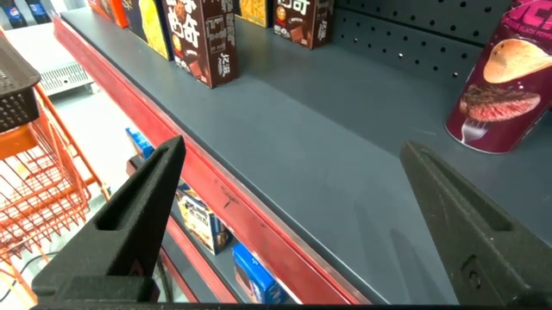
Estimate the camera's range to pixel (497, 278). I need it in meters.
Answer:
Close to 0.072 m.
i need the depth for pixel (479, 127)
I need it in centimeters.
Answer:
Approximately 28.4 cm.
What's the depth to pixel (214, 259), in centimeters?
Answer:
62.0 cm or so.
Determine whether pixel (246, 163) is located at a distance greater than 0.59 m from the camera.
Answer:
no
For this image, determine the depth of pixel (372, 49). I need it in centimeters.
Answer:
It's 44.0 cm away.
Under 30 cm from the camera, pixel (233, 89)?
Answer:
no
